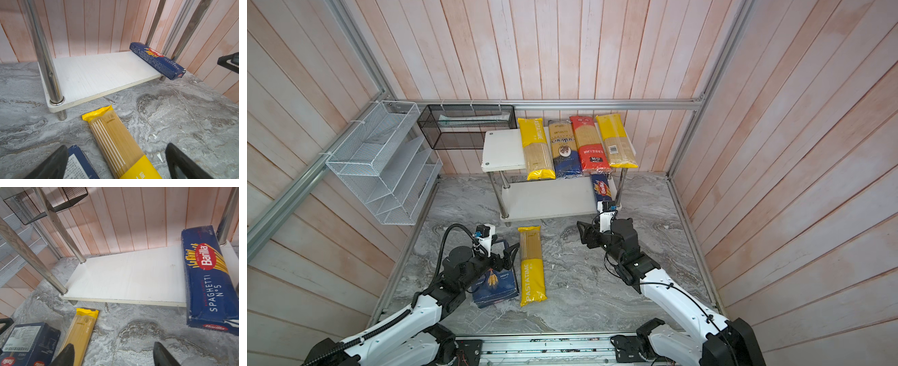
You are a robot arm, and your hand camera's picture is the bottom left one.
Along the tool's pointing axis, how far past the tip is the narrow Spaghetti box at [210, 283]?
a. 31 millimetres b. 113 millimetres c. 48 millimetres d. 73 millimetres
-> b.
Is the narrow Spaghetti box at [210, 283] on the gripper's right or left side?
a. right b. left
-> a.
